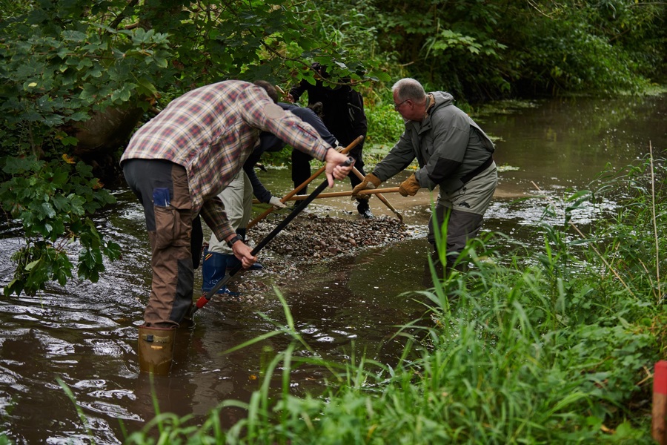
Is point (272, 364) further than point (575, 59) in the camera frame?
No

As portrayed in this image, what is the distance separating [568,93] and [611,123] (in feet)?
19.0

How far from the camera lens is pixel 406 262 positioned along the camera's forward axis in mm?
6609

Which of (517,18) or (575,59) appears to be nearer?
(517,18)

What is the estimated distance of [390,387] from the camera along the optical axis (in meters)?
3.01

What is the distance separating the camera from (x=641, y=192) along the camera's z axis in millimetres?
8148

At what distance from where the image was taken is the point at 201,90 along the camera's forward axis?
4.00m

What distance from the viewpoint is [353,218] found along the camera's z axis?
799 centimetres

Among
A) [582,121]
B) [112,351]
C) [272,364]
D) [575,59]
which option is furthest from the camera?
[575,59]

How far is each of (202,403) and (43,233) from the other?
5.27 feet

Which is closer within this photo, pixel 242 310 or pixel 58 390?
pixel 58 390

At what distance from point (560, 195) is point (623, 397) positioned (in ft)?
21.5

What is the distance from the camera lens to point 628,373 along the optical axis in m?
2.97

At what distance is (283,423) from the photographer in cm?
244

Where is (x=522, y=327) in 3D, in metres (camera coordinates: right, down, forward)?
(0.78, 0.43, 2.92)

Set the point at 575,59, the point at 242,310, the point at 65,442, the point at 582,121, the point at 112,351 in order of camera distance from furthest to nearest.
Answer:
the point at 575,59
the point at 582,121
the point at 242,310
the point at 112,351
the point at 65,442

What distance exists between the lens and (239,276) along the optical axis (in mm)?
5992

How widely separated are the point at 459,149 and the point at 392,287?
1.30 metres

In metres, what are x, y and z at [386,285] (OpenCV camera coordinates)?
(0.44, 0.52, 5.95)

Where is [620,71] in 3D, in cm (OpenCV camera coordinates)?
(958, -503, 2375)

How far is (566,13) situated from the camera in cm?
1900

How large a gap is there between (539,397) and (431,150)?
302 centimetres

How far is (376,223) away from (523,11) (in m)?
12.3
